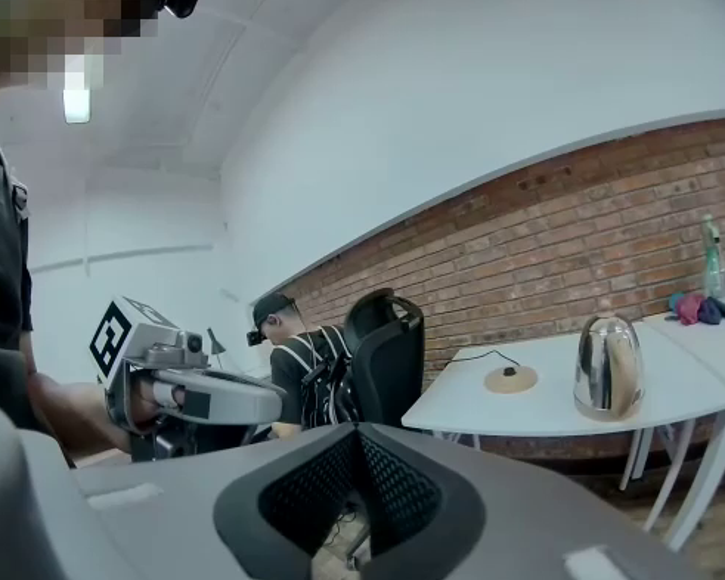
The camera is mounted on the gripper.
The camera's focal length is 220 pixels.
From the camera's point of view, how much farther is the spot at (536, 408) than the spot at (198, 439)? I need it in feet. 0.8
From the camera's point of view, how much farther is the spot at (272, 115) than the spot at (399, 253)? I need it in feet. 1.4
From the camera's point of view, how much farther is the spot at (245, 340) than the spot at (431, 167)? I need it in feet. 4.3
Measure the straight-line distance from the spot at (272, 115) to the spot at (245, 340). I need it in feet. 7.1
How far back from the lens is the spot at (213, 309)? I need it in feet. 6.7
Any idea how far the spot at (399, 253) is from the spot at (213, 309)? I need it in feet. 6.4
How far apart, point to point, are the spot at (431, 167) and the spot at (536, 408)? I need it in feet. 3.1
